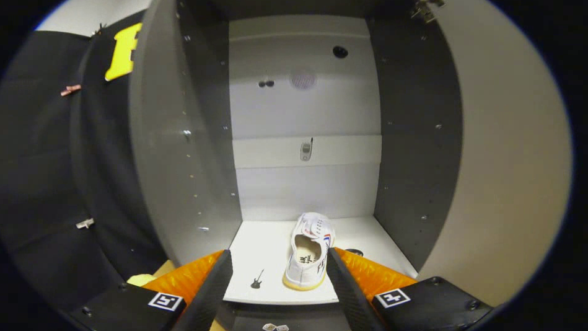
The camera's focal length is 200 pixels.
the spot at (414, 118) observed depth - 29.5 centimeters
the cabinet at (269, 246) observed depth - 38.2 centimeters
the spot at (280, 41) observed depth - 38.6 centimeters
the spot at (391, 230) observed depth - 38.1 centimeters
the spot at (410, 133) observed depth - 31.4 centimeters
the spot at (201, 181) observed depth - 28.6 centimeters
